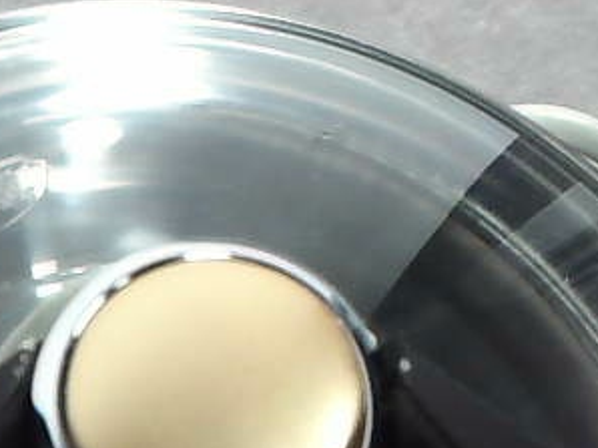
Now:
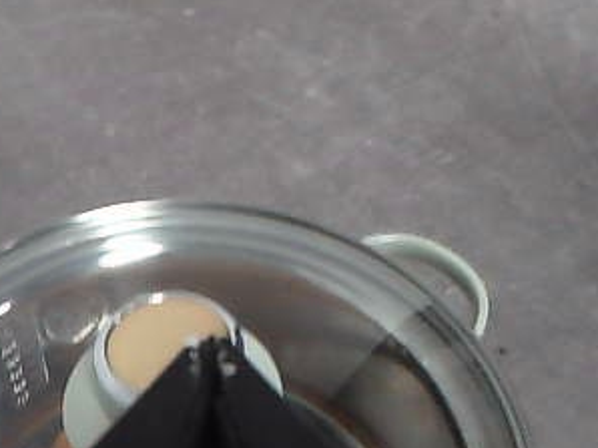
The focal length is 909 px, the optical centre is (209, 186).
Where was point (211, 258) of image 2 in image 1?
[243, 118]
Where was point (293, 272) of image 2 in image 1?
[385, 160]
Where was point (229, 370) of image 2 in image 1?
on the gripper
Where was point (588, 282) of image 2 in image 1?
out of view
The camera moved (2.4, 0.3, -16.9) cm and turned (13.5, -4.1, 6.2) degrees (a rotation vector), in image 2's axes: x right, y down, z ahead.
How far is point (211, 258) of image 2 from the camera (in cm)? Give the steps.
In image 1: (243, 118)
Lens distortion: small
With the camera's turn undone = (243, 118) rotated by (-13.5, 4.1, -6.2) degrees = (313, 327)
Parallax in x = 313 - 211 = 102 px
Pixels from centre = 313 - 209 = 104 px
Depth = (focal length * move right - pixels from centre * move ahead) / parallax = (909 * 2.4 - 104 * (-16.9)) / 102 = (2181.6 - (-1757.6)) / 102 = 3939.2 / 102 = 38.6 cm
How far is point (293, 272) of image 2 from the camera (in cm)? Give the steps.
In image 1: (385, 160)
Lens distortion: small
With the camera's turn undone = (385, 160) rotated by (-13.5, 4.1, -6.2) degrees = (466, 355)
Parallax in x = 466 - 293 = 173 px
Pixels from centre = 466 - 209 = 257 px
Depth = (focal length * move right - pixels from centre * move ahead) / parallax = (909 * 2.4 - 257 * (-16.9)) / 173 = (2181.6 - (-4343.3)) / 173 = 6524.9 / 173 = 37.7 cm
